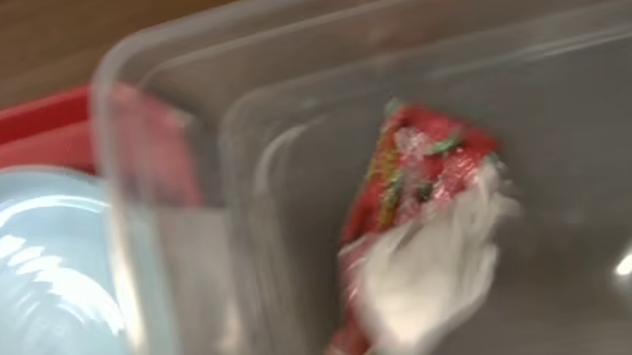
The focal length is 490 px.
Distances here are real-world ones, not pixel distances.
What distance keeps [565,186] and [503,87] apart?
57 millimetres

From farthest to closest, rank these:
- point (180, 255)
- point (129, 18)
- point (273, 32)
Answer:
point (129, 18)
point (180, 255)
point (273, 32)

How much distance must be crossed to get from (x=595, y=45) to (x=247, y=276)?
20.4 centimetres

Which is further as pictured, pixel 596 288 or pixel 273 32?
pixel 596 288

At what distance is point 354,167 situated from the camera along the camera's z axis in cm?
24.3

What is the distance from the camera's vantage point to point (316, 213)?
0.805 feet

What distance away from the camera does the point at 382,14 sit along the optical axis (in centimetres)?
16.4

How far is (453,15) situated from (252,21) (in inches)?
3.12

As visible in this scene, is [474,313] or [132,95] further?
[474,313]

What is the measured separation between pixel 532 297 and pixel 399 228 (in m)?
0.076

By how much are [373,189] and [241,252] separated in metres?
0.073

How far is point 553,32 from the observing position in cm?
22.6

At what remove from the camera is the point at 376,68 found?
0.234 metres

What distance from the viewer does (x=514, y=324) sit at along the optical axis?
22.7 centimetres

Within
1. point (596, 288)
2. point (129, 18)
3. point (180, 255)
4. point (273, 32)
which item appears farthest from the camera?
point (129, 18)

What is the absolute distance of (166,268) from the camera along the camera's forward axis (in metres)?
0.174

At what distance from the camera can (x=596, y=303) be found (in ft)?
0.726

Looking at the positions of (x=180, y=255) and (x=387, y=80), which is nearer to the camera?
(x=180, y=255)

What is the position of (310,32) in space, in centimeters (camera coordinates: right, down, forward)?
(-0.1, -4.8, 16.5)

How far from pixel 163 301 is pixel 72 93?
0.153m

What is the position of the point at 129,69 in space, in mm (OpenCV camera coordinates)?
(-60, -35, 162)

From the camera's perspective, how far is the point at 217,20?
16.0 cm

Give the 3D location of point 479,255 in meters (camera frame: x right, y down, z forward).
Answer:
(0.075, 0.036, 0.216)
